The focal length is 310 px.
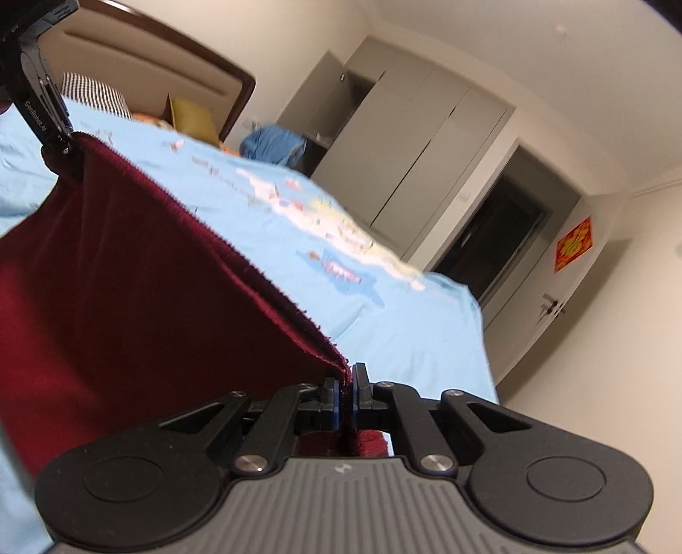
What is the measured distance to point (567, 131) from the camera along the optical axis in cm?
218.9

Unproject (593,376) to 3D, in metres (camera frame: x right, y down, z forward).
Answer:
(1.583, 0.518, 1.487)

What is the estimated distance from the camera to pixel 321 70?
264.4 centimetres

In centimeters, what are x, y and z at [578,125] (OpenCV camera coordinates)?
(225.8, -162.8, 207.7)

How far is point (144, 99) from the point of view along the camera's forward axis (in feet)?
4.325

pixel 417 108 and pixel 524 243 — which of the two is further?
pixel 524 243

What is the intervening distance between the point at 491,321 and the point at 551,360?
87.4 cm

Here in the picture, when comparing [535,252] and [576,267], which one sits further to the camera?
[535,252]

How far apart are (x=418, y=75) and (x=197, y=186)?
2899mm

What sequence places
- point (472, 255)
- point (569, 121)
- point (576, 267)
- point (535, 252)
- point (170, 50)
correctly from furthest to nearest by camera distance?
point (472, 255) → point (535, 252) → point (569, 121) → point (576, 267) → point (170, 50)

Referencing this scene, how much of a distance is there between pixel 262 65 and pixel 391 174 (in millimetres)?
1584

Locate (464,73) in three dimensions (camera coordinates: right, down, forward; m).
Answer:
(1.211, -2.229, 2.434)

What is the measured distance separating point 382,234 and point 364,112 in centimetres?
129.3

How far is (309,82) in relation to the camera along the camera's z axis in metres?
2.673

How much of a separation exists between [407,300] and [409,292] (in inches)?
4.05

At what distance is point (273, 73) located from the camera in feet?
7.473

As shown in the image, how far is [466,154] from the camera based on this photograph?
2602 mm

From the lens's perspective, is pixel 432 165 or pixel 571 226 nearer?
pixel 571 226

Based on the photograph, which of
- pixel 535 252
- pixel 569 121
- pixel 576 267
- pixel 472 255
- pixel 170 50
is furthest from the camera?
pixel 472 255

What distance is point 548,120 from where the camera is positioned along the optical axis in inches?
88.28

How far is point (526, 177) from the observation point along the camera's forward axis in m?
3.288

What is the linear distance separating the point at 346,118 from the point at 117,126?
334.2 cm

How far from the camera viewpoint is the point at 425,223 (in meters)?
2.842
